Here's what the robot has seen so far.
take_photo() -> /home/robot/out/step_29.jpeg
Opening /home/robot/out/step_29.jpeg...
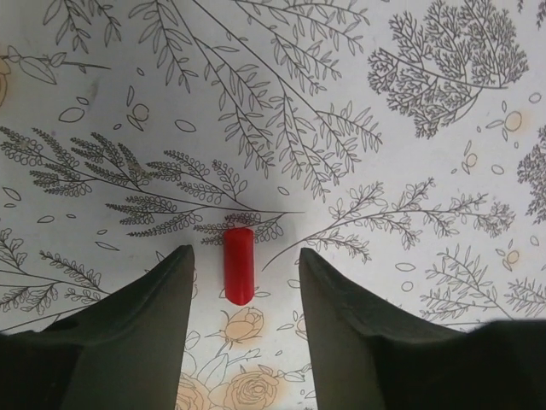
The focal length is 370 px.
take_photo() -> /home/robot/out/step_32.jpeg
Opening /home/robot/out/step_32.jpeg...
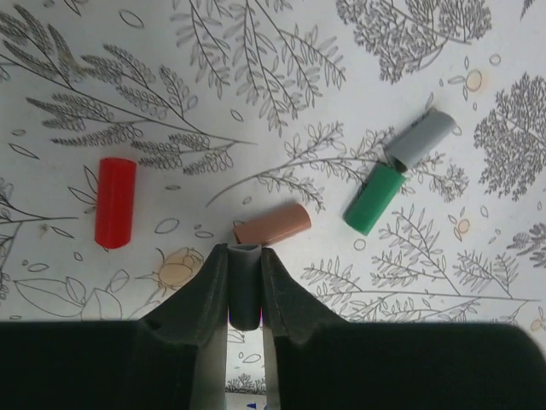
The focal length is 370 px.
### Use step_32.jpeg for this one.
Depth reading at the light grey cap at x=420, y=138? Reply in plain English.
15.6 centimetres.

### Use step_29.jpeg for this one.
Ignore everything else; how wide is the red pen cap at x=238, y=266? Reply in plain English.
I'd estimate 1.3 centimetres.

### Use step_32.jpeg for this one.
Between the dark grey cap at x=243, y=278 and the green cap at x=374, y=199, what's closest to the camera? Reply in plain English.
The dark grey cap is closer to the camera.

